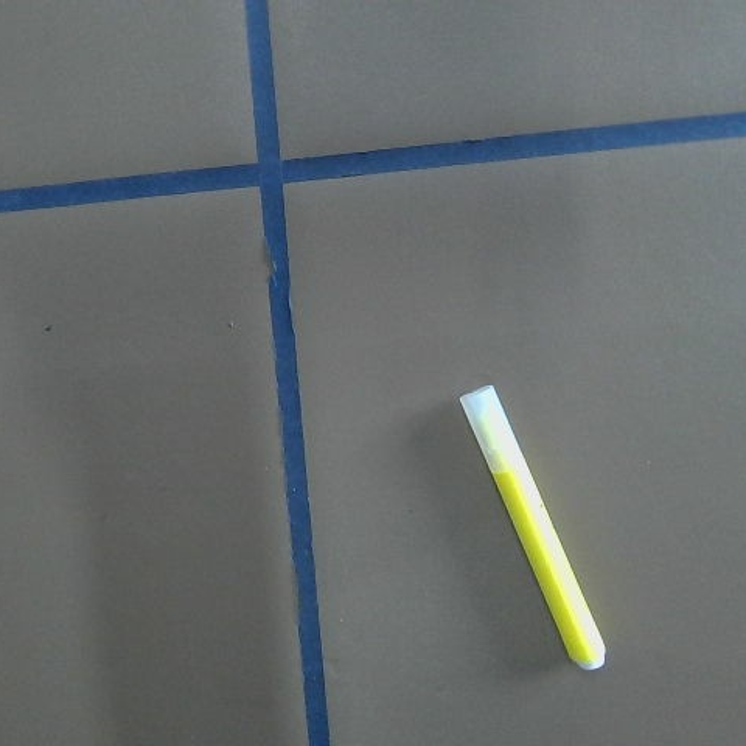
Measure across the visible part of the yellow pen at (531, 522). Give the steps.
Actual span ≈ 13.7 cm
Edges: (476, 392), (594, 669)
Apparent span = √((594 − 476)² + (669 − 392)²) = 301 px
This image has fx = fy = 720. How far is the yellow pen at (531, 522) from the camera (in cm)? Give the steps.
Distance = focal length × actual span ÷ apparent span = 720 × 13.7 ÷ 301 = 32.8 cm
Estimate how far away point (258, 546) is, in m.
0.33
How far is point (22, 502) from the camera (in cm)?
34.1
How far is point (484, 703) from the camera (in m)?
0.33
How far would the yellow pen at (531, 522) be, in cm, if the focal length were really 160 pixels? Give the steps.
Distance = focal length × actual span ÷ apparent span = 160 × 13.7 ÷ 301 = 7.3 cm
